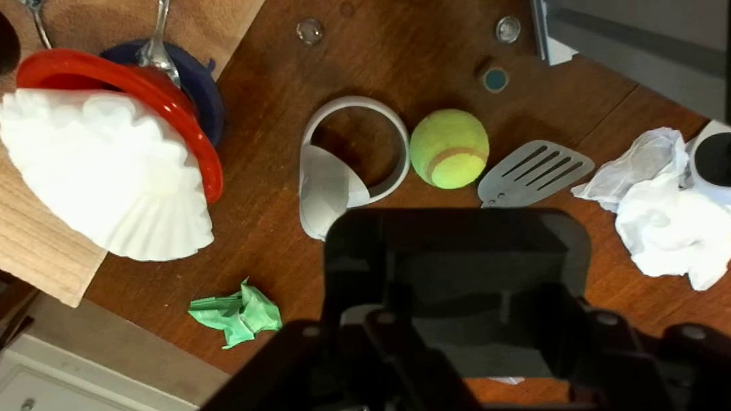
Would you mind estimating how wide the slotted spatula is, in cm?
9.0
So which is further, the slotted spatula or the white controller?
slotted spatula
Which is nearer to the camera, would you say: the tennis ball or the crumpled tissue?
tennis ball
